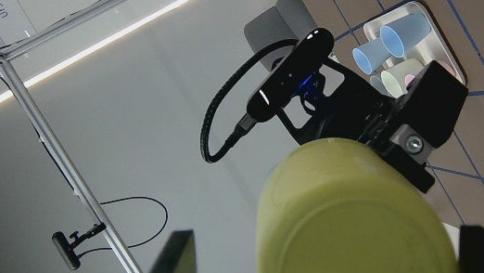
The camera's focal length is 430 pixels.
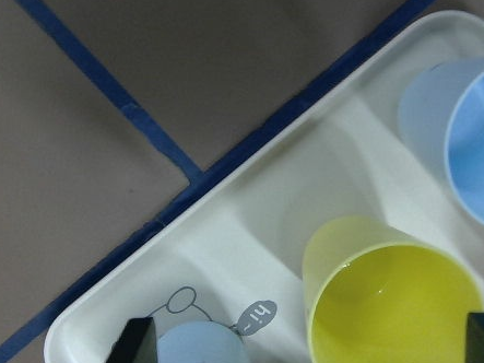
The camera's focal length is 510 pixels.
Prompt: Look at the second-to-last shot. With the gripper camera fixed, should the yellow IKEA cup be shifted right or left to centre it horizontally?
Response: left

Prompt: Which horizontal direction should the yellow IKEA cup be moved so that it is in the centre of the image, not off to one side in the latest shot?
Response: left

